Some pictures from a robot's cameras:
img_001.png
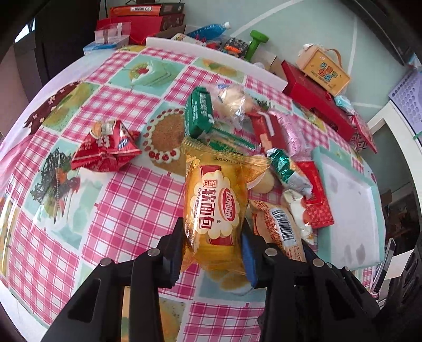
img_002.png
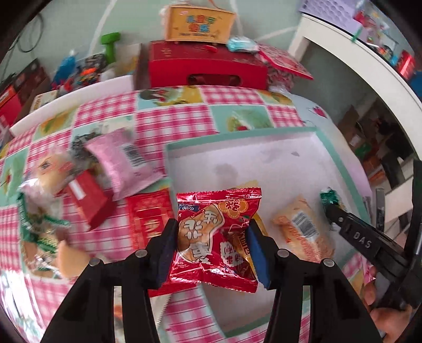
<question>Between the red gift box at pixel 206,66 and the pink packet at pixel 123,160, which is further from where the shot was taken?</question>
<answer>the red gift box</answer>
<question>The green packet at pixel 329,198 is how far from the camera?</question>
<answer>0.173 m</answer>
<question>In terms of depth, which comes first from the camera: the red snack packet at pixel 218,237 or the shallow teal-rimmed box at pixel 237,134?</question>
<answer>the red snack packet</answer>
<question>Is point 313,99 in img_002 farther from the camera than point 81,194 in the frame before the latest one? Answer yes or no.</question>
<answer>yes</answer>
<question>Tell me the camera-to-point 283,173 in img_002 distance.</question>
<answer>0.224 m</answer>
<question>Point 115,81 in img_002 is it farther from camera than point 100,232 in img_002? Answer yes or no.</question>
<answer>yes</answer>
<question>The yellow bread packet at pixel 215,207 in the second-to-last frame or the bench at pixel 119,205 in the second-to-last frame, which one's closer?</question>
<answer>the yellow bread packet</answer>
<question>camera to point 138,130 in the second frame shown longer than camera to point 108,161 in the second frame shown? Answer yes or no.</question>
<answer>yes</answer>
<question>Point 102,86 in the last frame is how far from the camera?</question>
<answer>0.230 m</answer>
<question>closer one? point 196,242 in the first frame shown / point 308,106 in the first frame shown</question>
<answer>point 196,242 in the first frame shown</answer>
